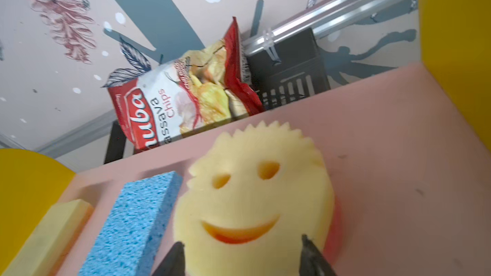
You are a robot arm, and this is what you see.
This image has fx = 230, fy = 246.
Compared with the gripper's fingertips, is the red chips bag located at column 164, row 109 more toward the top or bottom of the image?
Top
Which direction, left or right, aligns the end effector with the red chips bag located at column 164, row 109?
Left
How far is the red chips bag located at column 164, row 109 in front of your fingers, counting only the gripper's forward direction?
259 mm
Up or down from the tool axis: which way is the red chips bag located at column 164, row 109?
Down
